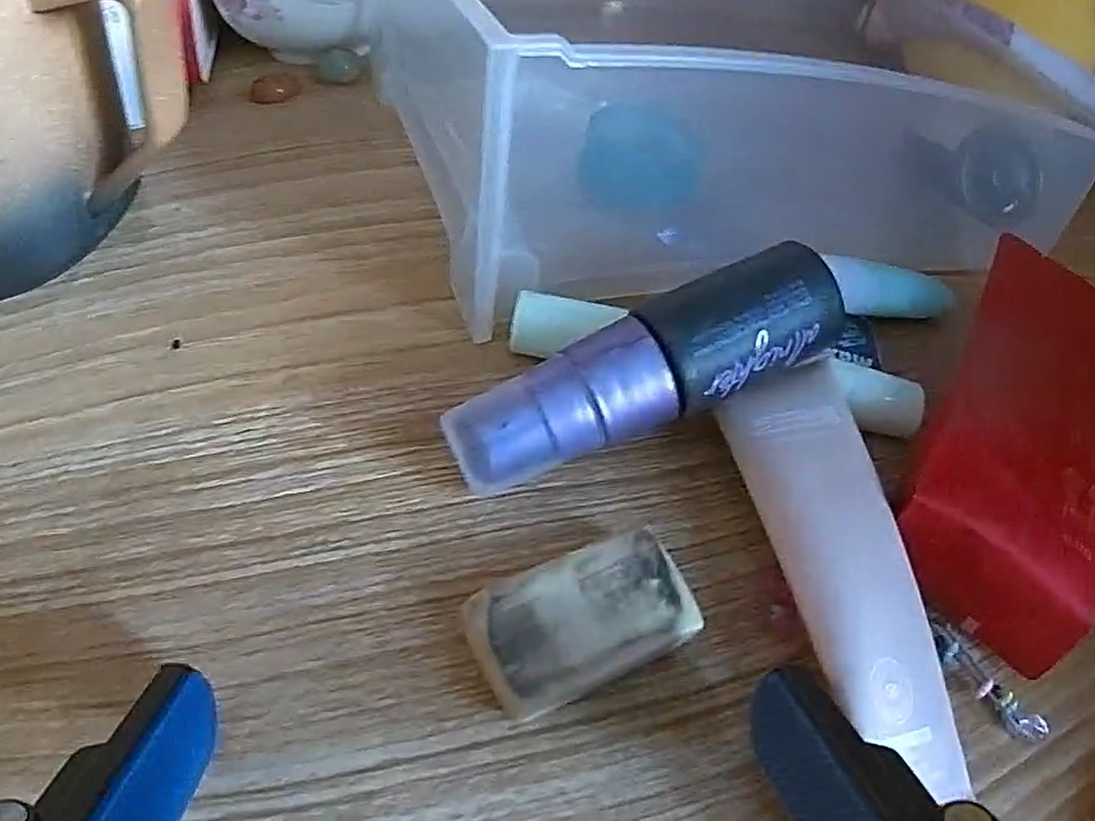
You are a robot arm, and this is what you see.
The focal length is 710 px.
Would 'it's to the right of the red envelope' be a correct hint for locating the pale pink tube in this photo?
no
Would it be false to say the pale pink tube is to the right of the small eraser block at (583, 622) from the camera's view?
no
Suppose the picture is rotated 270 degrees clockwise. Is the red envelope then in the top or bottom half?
top
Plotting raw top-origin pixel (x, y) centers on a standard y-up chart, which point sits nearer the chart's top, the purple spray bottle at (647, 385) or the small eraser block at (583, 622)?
the small eraser block
